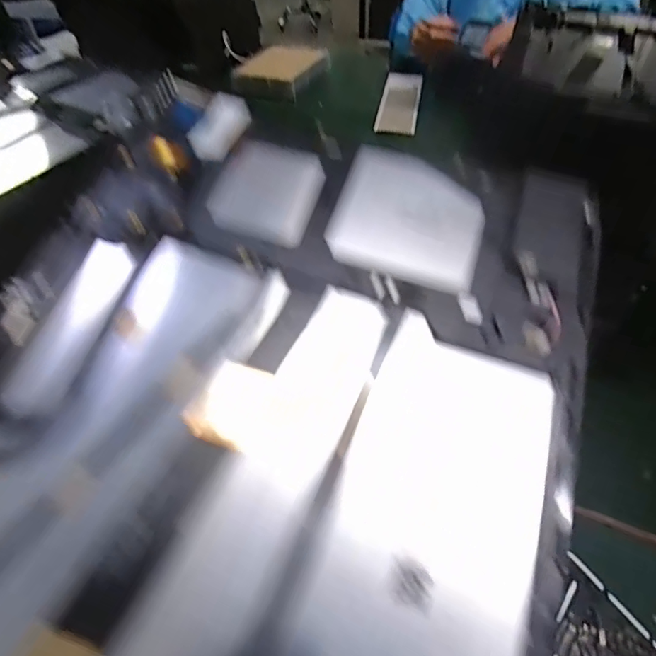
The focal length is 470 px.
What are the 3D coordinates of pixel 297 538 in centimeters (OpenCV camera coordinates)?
(-0.7, 4.7, 10.4)

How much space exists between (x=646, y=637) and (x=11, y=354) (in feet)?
1.42

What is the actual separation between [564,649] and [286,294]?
35.6 cm

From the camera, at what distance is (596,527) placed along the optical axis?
0.38 m

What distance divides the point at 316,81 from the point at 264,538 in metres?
1.27

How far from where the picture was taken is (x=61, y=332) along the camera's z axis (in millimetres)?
123

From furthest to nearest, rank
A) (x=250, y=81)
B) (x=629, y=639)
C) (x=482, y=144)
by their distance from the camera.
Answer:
(x=250, y=81), (x=482, y=144), (x=629, y=639)

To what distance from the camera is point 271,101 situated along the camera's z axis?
3.638 feet

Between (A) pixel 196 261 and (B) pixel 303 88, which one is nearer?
(A) pixel 196 261

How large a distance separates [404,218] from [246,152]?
55 millimetres

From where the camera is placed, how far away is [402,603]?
10.1cm

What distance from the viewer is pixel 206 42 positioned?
1.21 m

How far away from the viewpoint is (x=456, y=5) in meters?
1.24

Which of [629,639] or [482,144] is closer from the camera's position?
[629,639]

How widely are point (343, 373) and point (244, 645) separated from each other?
6.2cm

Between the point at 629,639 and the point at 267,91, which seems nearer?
the point at 629,639

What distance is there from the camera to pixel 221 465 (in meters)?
0.11

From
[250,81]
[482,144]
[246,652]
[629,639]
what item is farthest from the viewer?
[250,81]

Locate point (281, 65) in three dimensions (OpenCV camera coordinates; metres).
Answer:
(-0.113, -0.634, 1.129)

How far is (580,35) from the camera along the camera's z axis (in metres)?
0.39

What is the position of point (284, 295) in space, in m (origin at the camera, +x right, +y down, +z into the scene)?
(-0.012, -0.009, 0.131)

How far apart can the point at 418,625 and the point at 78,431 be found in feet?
0.29

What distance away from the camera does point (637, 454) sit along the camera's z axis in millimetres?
416
